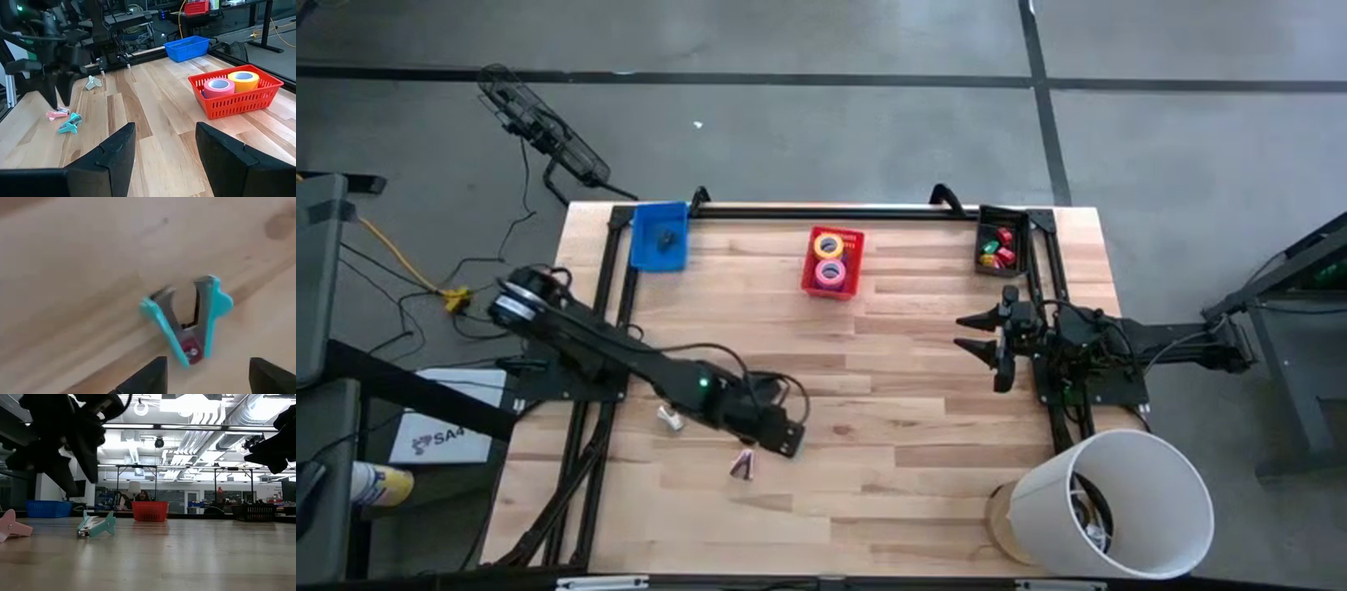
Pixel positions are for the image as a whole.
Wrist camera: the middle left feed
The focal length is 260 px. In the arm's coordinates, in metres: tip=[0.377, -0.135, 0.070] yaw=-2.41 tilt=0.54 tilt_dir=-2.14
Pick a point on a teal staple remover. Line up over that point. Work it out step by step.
Teal staple remover: at (193, 340)
Where the gripper would land: (146, 336)
Offset right in the picture ≈ 0.028 m
Offset up in the picture ≈ -0.003 m
Picture right, in the arm's axes = (cos(yaw), sin(yaw)) = (cos(-2.41), sin(-2.41)) = (-0.744, -0.668)
Picture up, in the arm's axes = (-sin(yaw), cos(yaw)) = (0.668, -0.744)
Move = offset right × picture right + offset up × picture up = 0.028 × (-0.744, -0.668) + (-0.003) × (0.668, -0.744) = (-0.023, -0.016) m
Goal = tip + move = (0.377, -0.135) + (-0.023, -0.016) = (0.354, -0.151) m
Length of the move = √((-0.023)² + (-0.016)²) = 0.028 m
Lined up already (within 0.02 m)? 0.028 ≥ 0.02, so no
